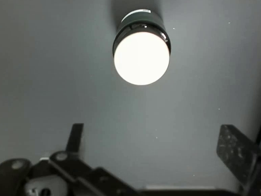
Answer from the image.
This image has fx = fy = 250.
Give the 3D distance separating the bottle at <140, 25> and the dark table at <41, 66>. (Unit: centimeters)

21

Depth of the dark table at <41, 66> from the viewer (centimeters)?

39

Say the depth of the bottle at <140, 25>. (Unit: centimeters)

25

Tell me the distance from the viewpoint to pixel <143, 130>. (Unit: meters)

0.44

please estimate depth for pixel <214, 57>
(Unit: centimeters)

37

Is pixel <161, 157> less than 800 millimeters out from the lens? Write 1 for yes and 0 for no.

1

